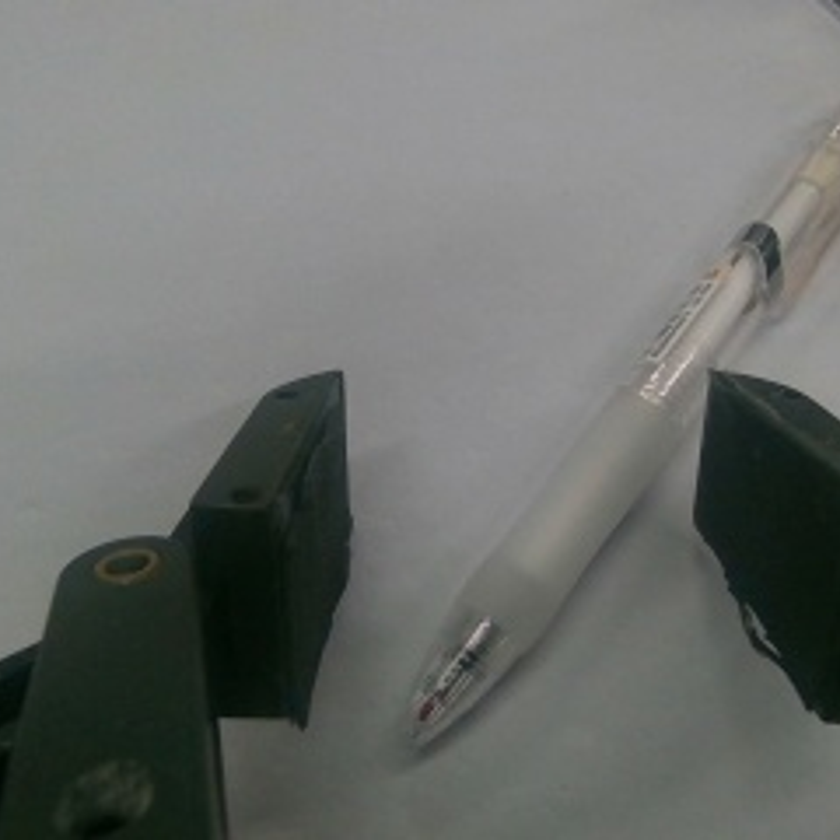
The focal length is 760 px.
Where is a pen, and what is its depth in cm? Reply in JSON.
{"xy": [512, 596], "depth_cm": 10.0}
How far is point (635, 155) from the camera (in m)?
0.148
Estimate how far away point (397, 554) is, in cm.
10.6
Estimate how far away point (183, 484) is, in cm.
11.0
